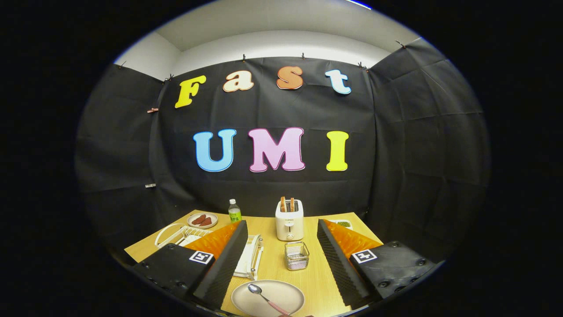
How far do you reckon pixel [217, 97] is from the basket located at [296, 255]? -> ~119.7 cm.
Tell me the distance between pixel [386, 156] and pixel [383, 163]. -> ~5.9 cm.
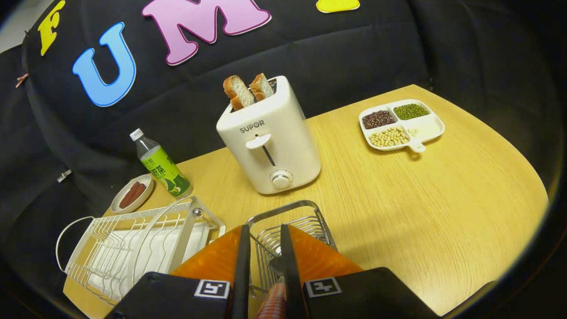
How far do you reckon pixel [161, 32] is from the light wooden table located at [423, 212]? -> ~79.5 cm.
Tell me the distance between the white divided tray located at [426, 128] and the white two-slot toaster located at [271, 143]. -> ~28.0 cm.
